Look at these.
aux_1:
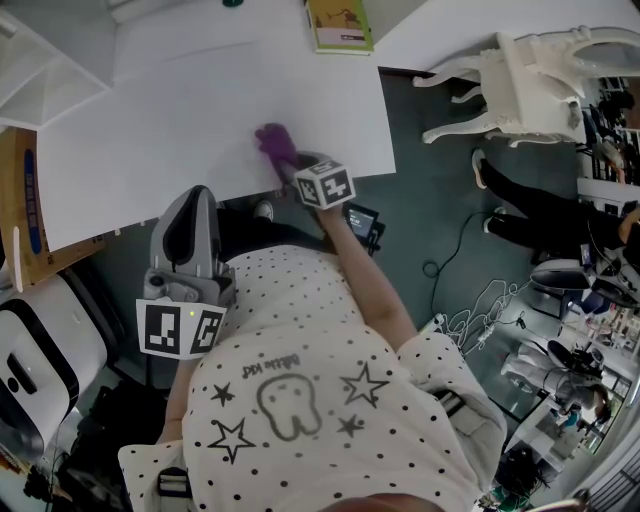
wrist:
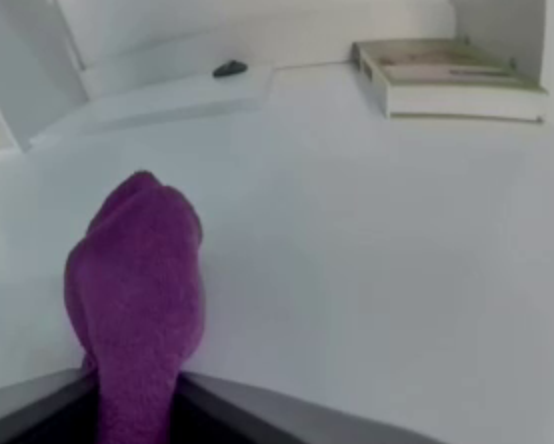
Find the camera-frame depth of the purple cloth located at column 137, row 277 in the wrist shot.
3.6 in
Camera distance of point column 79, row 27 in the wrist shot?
18.0 in
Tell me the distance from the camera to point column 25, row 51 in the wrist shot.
14.1 in
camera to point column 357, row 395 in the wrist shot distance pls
4.5 in
